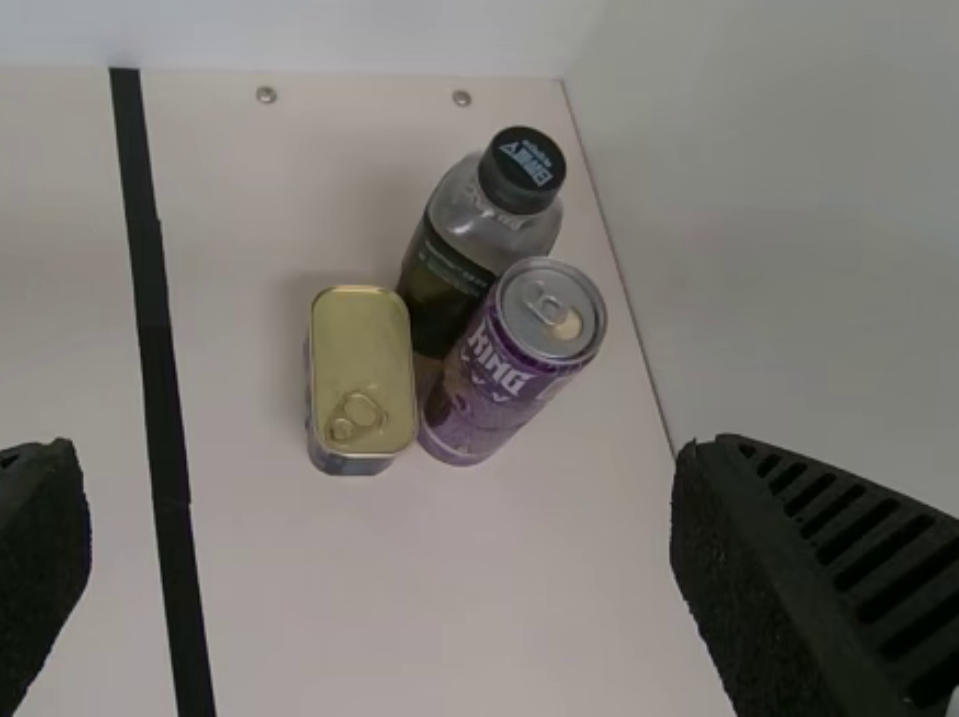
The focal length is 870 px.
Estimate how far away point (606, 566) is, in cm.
51.8
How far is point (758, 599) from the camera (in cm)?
8.7
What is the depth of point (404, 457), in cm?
51.0
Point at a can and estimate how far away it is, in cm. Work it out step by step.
Position in the image: (536, 332)
Endpoints: (468, 331), (550, 400)
Size in pixels = sqrt((550 - 468)^2 + (400 - 331)^2) = 107 px
True size ≈ 5.2 cm
Distance = focal length * true size / size in pixels = 870 * 5.2 / 107 = 42.3 cm
